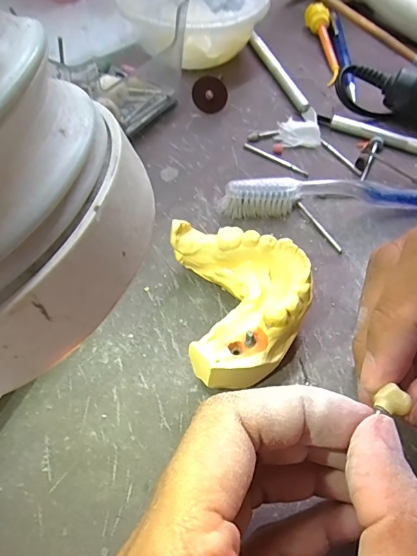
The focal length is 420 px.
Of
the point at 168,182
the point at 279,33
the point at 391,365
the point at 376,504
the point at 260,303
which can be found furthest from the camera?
the point at 279,33

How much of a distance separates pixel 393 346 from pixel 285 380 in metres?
0.069

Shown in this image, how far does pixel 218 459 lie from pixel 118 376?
0.091 meters

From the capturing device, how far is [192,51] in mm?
295

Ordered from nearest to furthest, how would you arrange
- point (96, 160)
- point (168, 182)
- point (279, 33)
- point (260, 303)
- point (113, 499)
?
point (96, 160)
point (113, 499)
point (260, 303)
point (168, 182)
point (279, 33)

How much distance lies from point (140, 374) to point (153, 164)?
0.425ft

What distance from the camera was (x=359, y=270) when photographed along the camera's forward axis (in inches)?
8.39

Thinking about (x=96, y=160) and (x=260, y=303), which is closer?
(x=96, y=160)

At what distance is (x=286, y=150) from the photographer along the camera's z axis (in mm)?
262

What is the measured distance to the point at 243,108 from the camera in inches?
11.22

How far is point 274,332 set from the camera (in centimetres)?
16.4

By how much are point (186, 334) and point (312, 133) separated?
6.03 inches

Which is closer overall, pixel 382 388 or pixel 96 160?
pixel 96 160

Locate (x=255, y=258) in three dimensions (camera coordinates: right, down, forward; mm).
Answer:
(21, -9, 187)

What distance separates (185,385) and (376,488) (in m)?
0.092

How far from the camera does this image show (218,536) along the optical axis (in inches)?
3.38

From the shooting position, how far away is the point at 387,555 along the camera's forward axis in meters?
0.092

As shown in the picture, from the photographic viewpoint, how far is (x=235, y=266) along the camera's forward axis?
0.192m

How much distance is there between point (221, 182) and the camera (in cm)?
24.6

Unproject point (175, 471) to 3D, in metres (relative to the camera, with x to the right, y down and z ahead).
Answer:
(-0.007, 0.044, 0.096)

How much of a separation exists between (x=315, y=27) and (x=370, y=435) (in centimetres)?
33.3

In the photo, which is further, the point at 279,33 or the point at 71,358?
the point at 279,33

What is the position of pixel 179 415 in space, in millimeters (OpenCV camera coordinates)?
(-12, 55, 170)
